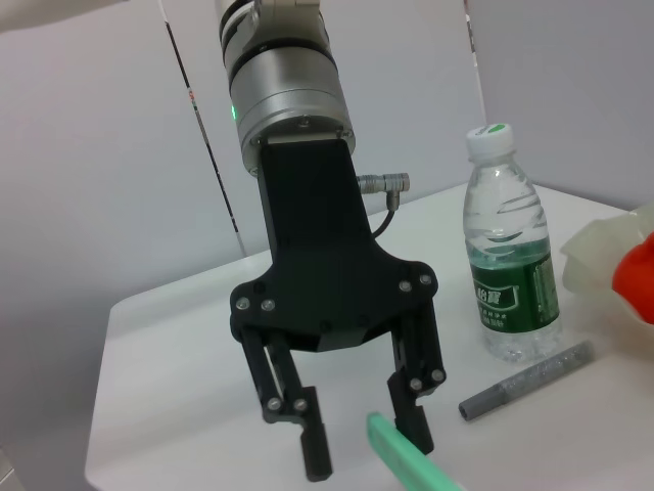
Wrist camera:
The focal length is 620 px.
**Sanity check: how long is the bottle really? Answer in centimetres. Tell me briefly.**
It comes to about 18 cm.

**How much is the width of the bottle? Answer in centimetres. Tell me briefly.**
roughly 6 cm

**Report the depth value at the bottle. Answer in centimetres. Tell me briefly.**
I'd say 44 cm.

